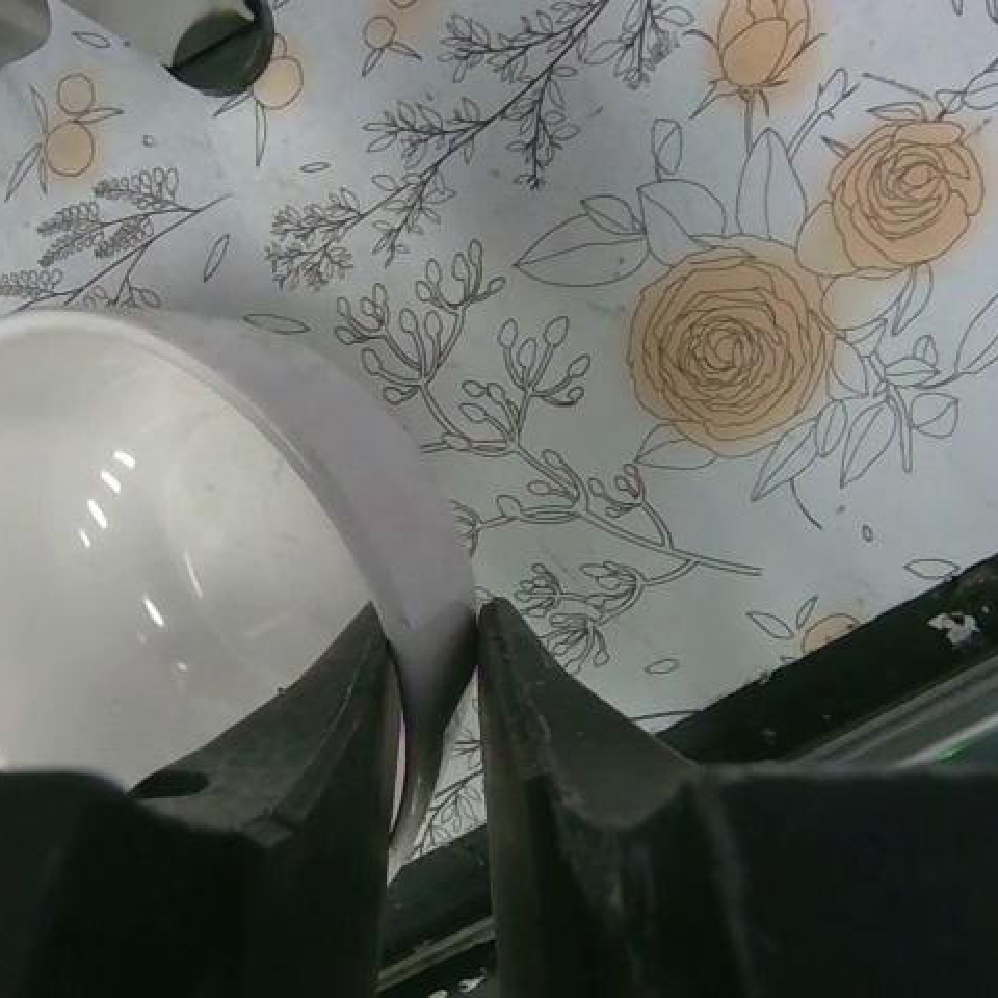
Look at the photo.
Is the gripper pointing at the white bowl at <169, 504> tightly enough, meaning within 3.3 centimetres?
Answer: Nope
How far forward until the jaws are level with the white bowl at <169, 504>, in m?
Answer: 0.036 metres
